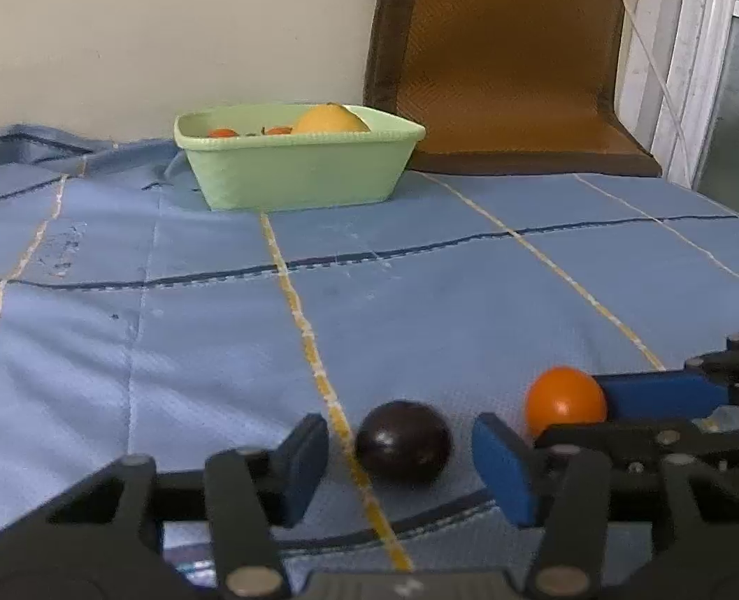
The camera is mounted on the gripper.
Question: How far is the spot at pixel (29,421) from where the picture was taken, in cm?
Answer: ~16.2 cm.

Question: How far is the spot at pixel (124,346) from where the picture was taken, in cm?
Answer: ~20.4 cm.

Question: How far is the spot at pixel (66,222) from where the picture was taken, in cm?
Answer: ~30.9 cm.

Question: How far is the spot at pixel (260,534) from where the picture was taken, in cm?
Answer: ~7.1 cm.

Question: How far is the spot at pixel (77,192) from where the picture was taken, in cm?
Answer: ~34.3 cm.

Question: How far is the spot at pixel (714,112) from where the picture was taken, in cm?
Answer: ~54.5 cm.

